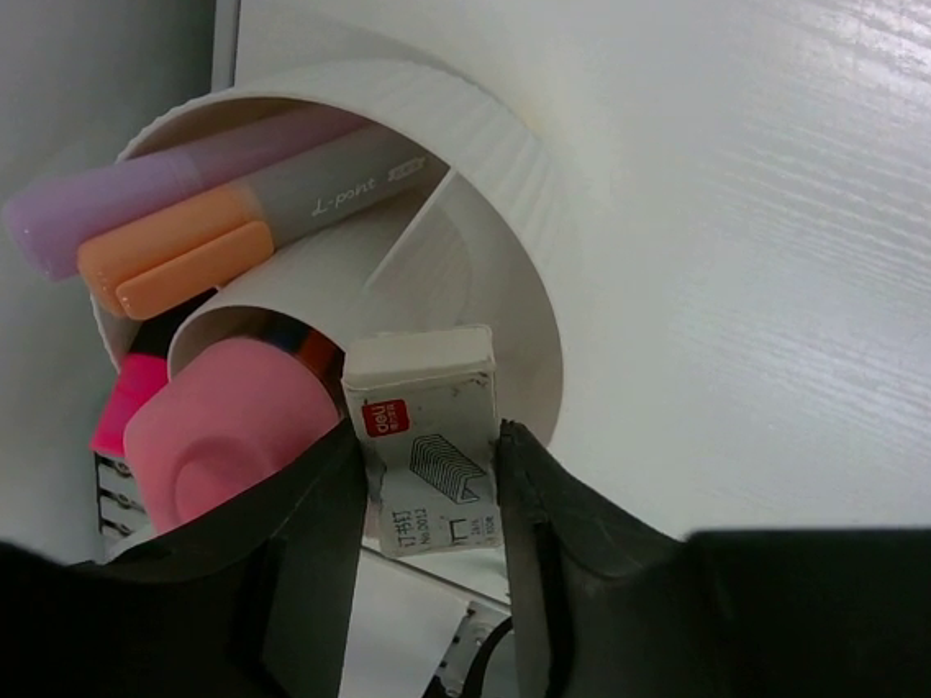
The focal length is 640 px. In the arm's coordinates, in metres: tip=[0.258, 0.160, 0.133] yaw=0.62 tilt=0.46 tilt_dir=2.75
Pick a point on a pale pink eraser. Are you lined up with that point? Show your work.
Pale pink eraser: at (246, 408)
Spot straight below the gripper: (429, 432)
Offset right in the image ≈ -0.038 m
Offset up in the image ≈ 0.009 m
Image right, in the arm's axes = (cos(yaw), sin(yaw)) = (cos(0.62), sin(0.62)) = (0.814, 0.581)
Image up, in the arm's axes = (-sin(yaw), cos(yaw)) = (-0.581, 0.814)
Move = offset right × image right + offset up × image up = -0.038 × (0.814, 0.581) + 0.009 × (-0.581, 0.814) = (-0.036, -0.015) m
Target = tip + move = (0.258, 0.160) + (-0.036, -0.015) = (0.222, 0.145) m
Distance to move = √((-0.036)² + (-0.015)²) = 0.039 m
Lined up (within 0.02 m)? 0.039 ≥ 0.02, so no
